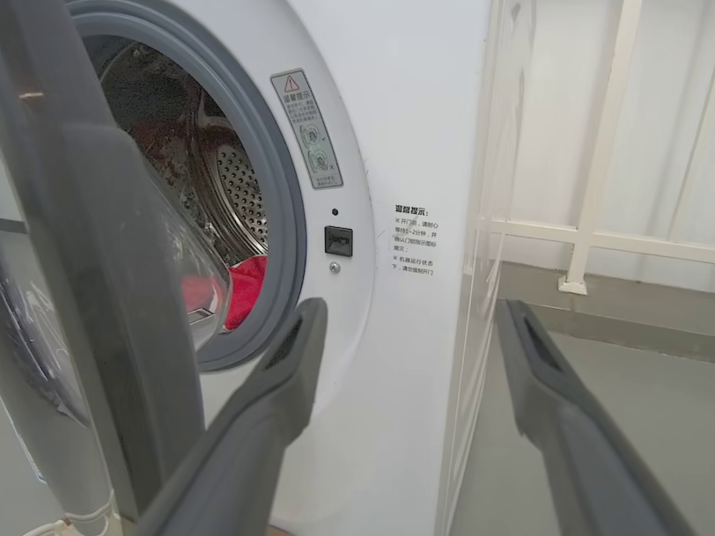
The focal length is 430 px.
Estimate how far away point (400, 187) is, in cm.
27.4
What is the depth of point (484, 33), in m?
0.229
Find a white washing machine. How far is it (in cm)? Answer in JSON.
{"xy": [314, 41], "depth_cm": 25.7}
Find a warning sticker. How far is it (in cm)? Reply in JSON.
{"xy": [291, 84], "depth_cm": 29.1}
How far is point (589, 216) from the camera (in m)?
1.127
